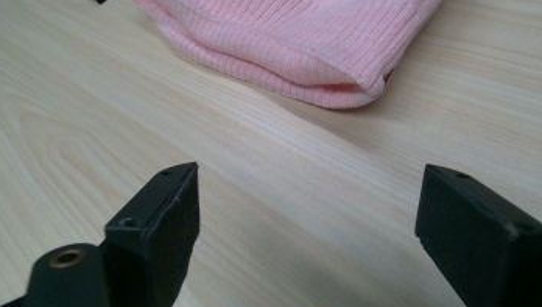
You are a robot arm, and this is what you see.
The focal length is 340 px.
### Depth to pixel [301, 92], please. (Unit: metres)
0.170 metres

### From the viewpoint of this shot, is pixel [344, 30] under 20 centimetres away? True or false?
True

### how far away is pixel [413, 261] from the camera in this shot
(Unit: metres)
0.121 metres

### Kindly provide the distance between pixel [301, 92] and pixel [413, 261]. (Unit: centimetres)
9.2 centimetres

